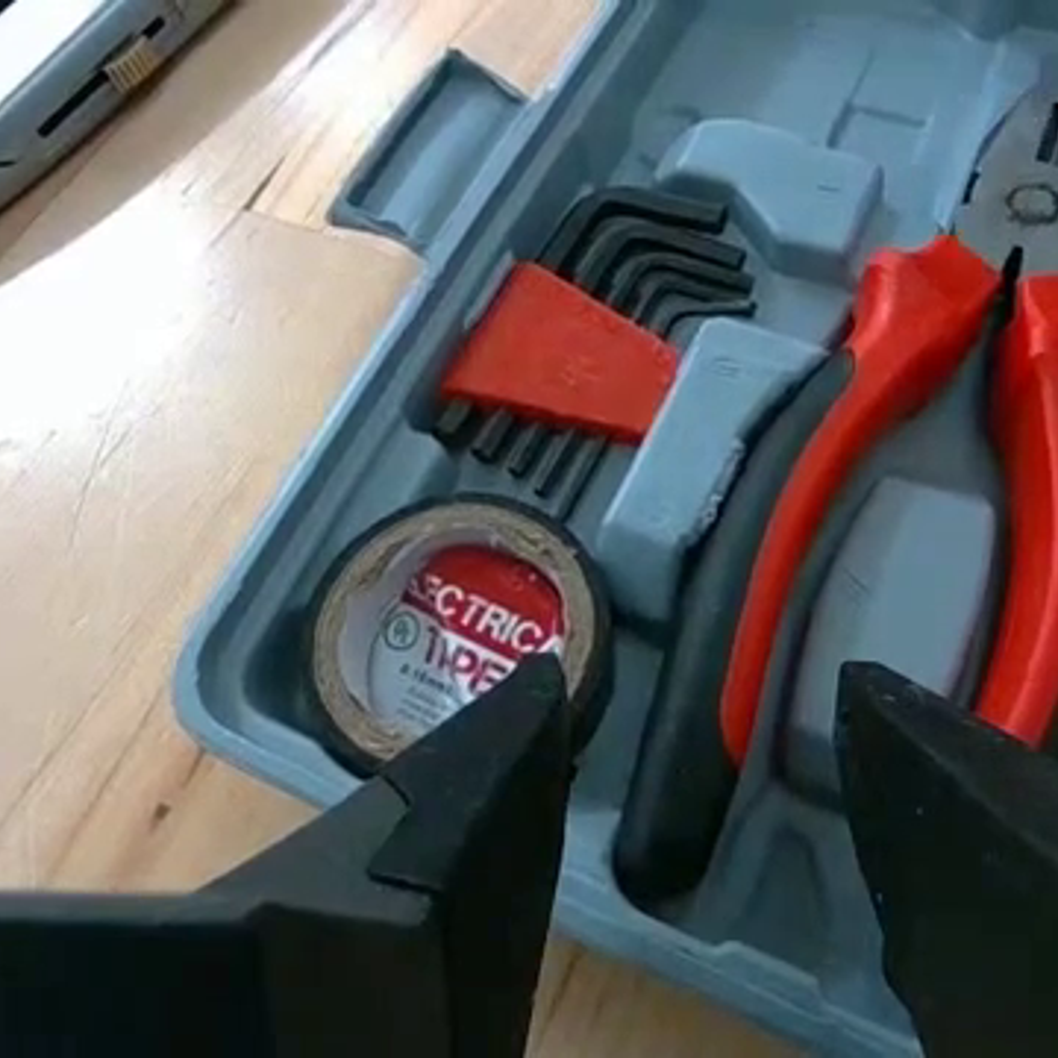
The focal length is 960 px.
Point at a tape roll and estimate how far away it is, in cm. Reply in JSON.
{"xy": [462, 624], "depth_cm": 13.6}
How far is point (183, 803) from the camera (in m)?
0.15
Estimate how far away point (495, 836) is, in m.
0.07
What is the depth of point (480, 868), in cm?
6.7
